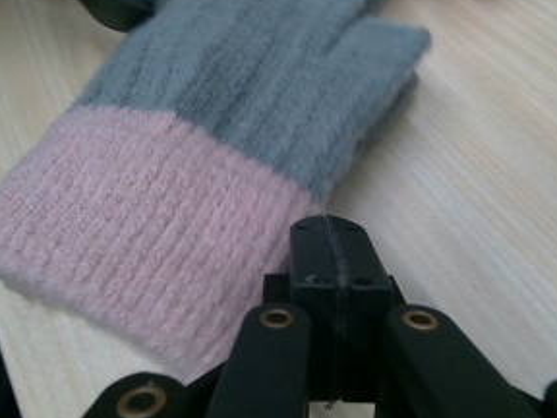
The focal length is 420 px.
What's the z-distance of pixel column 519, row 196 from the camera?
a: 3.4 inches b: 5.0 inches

b

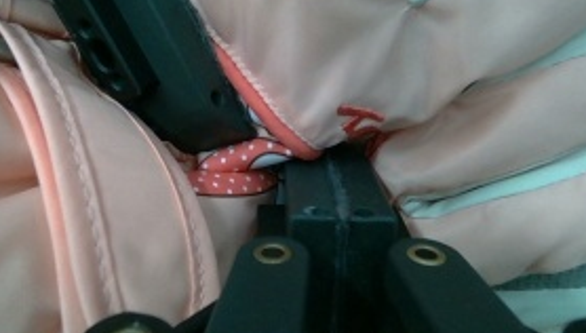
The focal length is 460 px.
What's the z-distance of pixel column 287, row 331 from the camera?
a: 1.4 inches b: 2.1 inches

b

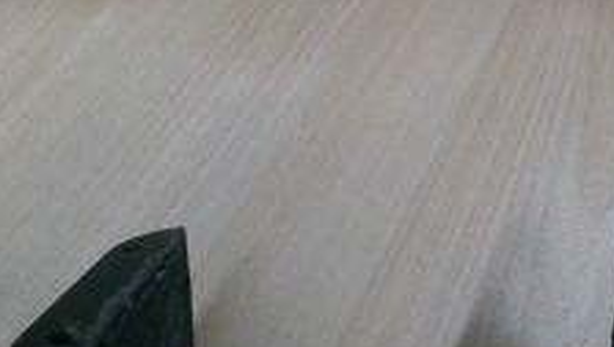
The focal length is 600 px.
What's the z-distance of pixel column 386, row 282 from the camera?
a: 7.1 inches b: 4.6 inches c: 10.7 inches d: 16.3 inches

b

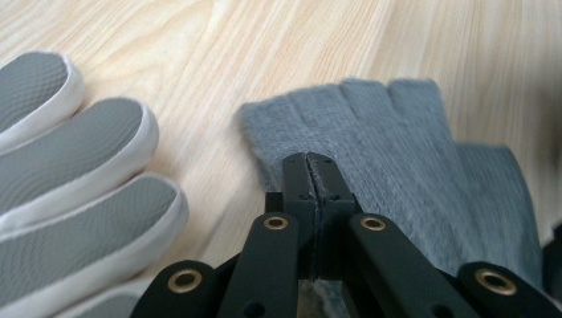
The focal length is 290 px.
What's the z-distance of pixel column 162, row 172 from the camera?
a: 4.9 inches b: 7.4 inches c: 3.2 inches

a

